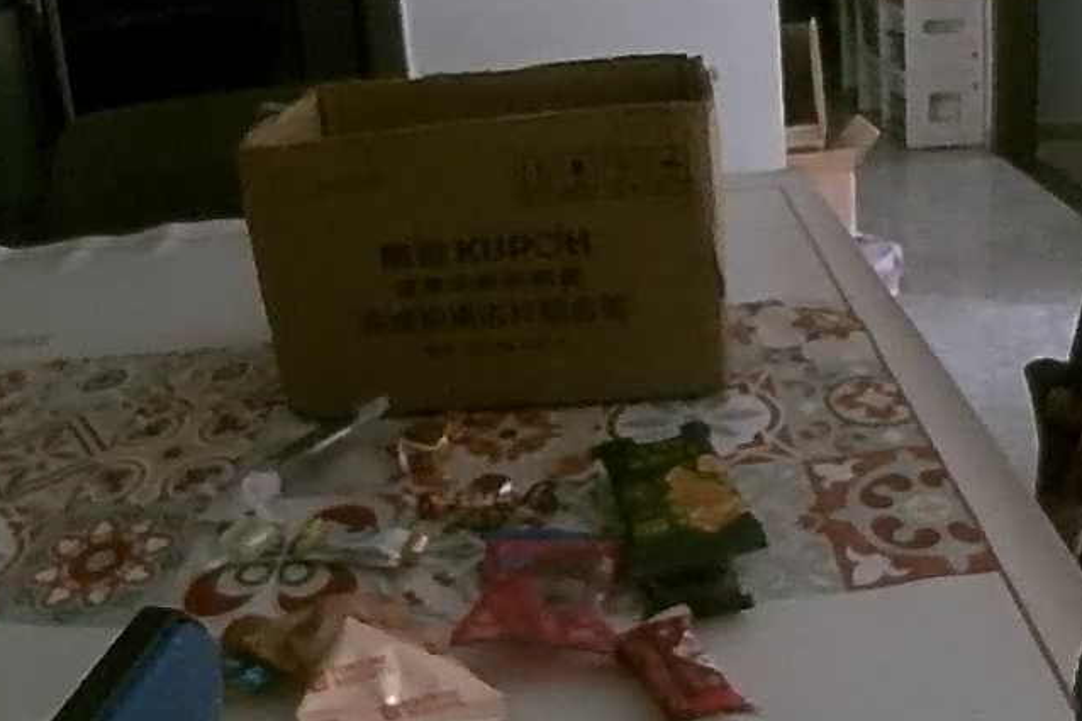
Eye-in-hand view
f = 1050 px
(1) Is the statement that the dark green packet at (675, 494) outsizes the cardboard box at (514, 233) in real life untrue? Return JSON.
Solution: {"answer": "yes"}
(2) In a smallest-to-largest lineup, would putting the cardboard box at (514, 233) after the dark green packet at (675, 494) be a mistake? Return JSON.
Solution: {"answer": "no"}
